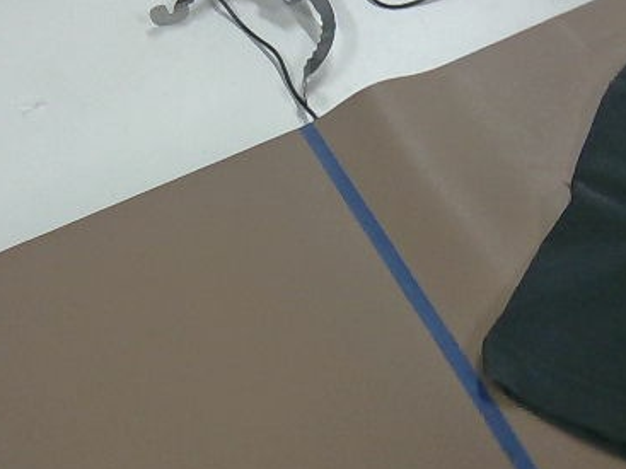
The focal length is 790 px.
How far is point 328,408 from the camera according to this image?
0.421 m

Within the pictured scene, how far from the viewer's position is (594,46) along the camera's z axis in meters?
0.548

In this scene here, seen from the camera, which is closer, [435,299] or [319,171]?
[435,299]

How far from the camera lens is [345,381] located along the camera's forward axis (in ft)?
1.407

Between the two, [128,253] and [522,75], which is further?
[522,75]

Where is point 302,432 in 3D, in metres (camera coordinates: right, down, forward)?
(-0.005, 0.104, 0.415)

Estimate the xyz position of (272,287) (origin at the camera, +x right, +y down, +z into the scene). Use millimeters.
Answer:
(-24, 31, 457)

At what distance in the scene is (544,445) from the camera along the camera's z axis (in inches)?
16.12

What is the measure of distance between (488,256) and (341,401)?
12.4 cm

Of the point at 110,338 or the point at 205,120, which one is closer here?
the point at 110,338

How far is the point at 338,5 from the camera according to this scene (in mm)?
714

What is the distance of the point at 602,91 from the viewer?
52.9 centimetres

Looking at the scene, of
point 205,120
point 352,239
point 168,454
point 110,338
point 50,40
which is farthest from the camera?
point 50,40

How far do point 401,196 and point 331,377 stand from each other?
124mm

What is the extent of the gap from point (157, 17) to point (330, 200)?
309mm

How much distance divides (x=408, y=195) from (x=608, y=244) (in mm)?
120

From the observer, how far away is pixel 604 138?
0.504m

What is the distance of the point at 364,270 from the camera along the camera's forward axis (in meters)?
0.462

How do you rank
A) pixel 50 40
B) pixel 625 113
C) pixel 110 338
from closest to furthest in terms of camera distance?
pixel 110 338 < pixel 625 113 < pixel 50 40

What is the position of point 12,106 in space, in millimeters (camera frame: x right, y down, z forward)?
(-249, -106, 659)

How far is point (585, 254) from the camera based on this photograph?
463 mm

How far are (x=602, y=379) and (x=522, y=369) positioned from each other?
0.042 m

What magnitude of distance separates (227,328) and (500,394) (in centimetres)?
15.3
